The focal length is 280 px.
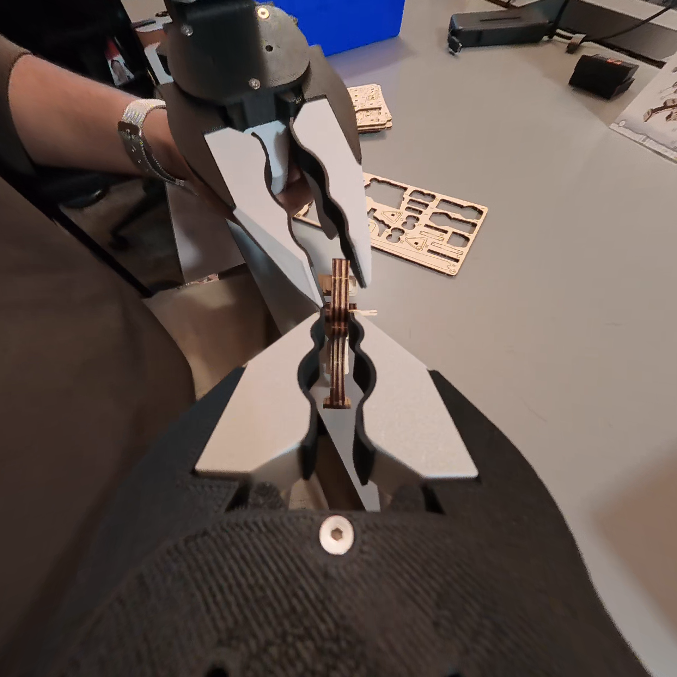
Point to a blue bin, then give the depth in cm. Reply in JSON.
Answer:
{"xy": [348, 22], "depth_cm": 41.6}

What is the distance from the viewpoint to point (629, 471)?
165 mm

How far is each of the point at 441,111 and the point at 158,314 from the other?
42.4cm

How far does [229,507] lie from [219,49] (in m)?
0.203

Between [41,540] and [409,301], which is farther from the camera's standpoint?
[409,301]

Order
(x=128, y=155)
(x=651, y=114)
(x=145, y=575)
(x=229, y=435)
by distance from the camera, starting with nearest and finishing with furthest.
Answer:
(x=145, y=575)
(x=229, y=435)
(x=128, y=155)
(x=651, y=114)

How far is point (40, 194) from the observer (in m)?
0.260

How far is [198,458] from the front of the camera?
66 mm

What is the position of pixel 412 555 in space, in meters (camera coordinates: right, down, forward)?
(0.012, 0.036, 0.047)

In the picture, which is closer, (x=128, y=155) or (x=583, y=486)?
(x=583, y=486)

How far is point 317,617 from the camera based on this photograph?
0.135ft

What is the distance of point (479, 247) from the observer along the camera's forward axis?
0.822 ft

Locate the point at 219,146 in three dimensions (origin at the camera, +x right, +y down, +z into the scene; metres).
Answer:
(-0.060, -0.096, 0.142)

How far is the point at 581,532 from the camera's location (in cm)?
15.4

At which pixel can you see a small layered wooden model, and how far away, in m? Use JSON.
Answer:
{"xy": [339, 348], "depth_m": 0.151}

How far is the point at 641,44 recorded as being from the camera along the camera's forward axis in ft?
1.303

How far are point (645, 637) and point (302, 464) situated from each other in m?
0.199

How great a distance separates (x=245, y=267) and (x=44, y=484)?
0.996 ft

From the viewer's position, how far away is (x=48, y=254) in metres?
0.219
